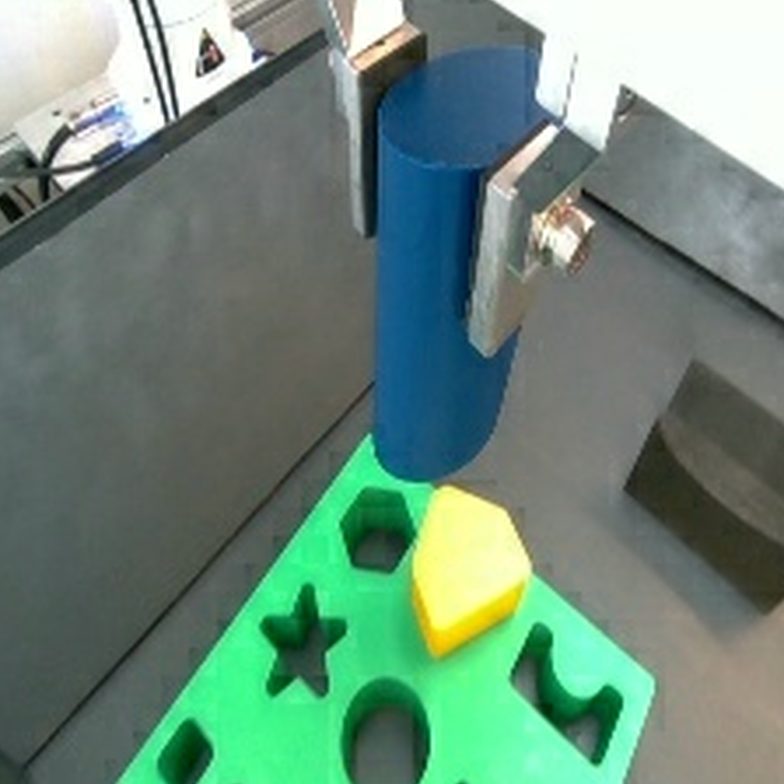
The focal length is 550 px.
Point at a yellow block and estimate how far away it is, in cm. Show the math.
Location: (470, 561)
Edges: (414, 585), (517, 533)
Apparent size = sqrt((517 - 414)**2 + (585 - 533)**2) = 115 px
True size ~ 6.6 cm
Distance = focal length * true size / apparent size = 550 * 6.6 / 115 = 31.6 cm
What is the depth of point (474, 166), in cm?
11.8
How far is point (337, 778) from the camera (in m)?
0.31
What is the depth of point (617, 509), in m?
0.45
